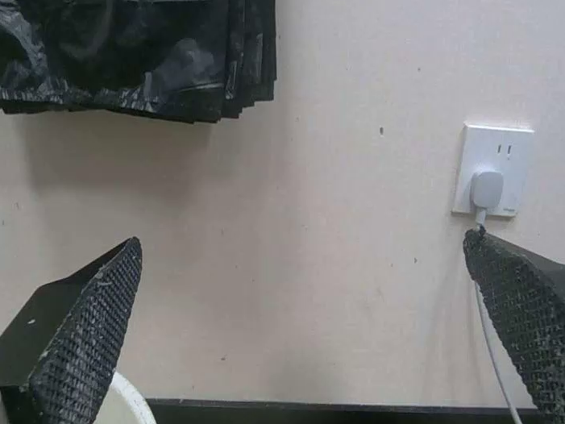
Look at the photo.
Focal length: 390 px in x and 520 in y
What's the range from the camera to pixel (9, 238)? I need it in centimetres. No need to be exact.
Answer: 53 centimetres
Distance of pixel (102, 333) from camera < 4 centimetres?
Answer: no
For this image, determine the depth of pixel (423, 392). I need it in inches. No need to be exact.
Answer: 24 inches
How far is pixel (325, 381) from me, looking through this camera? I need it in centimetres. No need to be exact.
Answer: 59 centimetres
